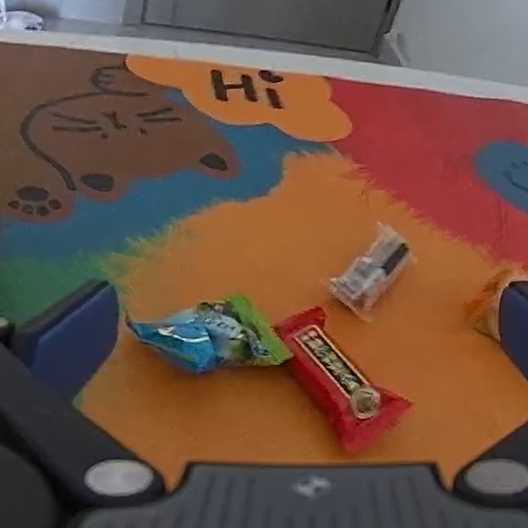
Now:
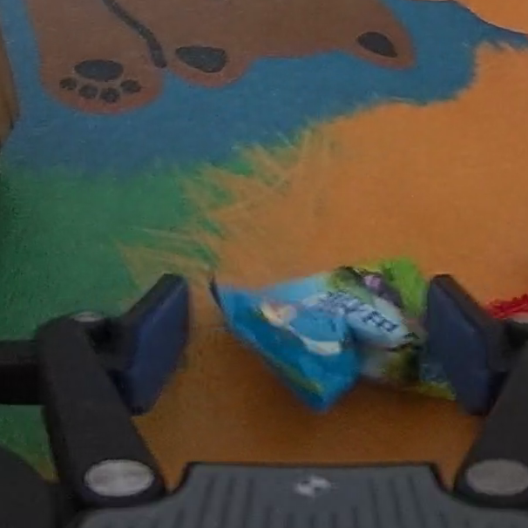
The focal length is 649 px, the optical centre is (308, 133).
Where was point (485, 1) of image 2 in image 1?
[291, 120]
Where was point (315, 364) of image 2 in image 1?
[192, 351]
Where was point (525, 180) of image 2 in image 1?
[317, 243]
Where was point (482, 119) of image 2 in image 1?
[286, 206]
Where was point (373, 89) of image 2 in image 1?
[211, 193]
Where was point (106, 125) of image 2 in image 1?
[44, 231]
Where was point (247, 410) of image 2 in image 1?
[153, 386]
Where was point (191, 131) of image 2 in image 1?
[97, 230]
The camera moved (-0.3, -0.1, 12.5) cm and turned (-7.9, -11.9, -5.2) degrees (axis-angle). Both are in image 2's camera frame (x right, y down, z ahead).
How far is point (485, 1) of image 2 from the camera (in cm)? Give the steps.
Match in image 1: (291, 120)
Lens distortion: too large to triangulate
Depth ≈ 30.4 cm
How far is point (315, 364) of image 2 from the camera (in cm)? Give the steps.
Match in image 1: (192, 351)
Lens distortion: too large to triangulate
Depth ≈ 13.4 cm
